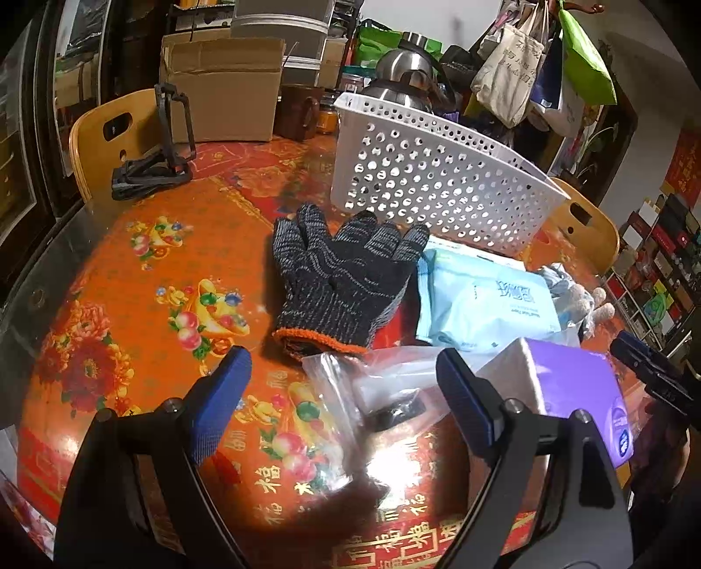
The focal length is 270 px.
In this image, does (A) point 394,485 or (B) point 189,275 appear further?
(B) point 189,275

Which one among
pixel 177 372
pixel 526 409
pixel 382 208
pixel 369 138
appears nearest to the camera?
pixel 526 409

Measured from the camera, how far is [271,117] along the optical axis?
40.5 cm

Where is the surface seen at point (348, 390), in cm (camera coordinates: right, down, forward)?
(0.3, 6.2, 13.9)

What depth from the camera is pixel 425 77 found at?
15.30 inches

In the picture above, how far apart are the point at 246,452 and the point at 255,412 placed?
26 mm

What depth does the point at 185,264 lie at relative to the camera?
20.4 centimetres

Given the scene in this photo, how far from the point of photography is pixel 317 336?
0.143 metres

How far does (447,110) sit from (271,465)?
59.5cm

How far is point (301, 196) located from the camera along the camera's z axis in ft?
1.032

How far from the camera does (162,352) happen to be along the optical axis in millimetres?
147

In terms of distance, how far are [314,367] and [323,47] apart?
26.74 inches

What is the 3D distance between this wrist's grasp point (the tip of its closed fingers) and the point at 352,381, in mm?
26

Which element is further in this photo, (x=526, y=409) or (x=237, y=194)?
(x=237, y=194)

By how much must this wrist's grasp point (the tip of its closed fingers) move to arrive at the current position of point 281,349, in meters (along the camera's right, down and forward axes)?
(-0.040, 0.013, 0.043)

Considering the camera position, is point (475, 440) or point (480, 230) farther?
point (480, 230)

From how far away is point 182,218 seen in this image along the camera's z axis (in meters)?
0.244

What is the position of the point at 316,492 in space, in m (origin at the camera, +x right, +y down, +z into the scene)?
(-0.014, 0.117, 0.112)

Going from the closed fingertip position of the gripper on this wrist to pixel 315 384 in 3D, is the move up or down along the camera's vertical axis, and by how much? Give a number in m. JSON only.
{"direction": "down", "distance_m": 0.022}

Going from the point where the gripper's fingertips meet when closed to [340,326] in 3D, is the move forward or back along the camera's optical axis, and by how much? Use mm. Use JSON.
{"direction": "forward", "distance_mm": 24}

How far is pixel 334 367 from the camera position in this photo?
5.60 inches

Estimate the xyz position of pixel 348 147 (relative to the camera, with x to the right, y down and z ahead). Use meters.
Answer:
(0.006, -0.122, 0.233)

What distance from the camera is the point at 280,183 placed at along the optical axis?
1.088ft

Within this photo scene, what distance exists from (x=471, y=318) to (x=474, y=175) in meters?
0.147

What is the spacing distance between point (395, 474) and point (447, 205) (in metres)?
0.249

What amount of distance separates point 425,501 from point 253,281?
202 mm

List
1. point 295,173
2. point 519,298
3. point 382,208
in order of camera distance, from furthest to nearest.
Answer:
point 295,173, point 382,208, point 519,298
